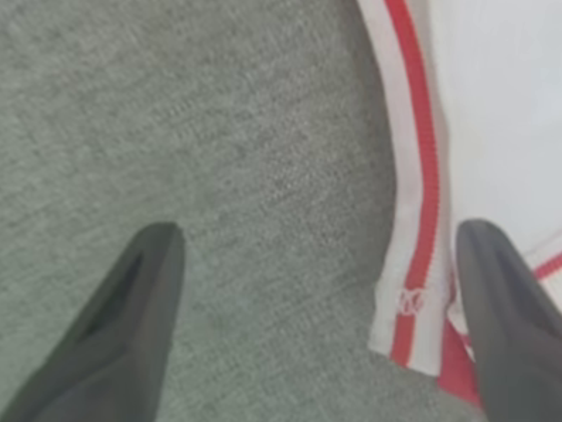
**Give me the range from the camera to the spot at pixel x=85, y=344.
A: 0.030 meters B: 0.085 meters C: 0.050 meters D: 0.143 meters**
B

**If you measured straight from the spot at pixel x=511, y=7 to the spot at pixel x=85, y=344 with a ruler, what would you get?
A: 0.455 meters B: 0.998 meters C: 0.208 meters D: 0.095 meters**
D

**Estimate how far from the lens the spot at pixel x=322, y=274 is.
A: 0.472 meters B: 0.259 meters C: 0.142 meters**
C

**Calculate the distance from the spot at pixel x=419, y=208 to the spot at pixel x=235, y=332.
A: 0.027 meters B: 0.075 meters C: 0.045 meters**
C

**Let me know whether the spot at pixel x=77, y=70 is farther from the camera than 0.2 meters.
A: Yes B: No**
B

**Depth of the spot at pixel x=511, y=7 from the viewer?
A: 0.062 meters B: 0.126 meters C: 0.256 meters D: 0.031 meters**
B

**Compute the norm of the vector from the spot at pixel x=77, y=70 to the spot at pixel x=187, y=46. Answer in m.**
0.021 meters

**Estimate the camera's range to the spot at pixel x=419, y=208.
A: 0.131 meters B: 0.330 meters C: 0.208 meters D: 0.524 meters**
A

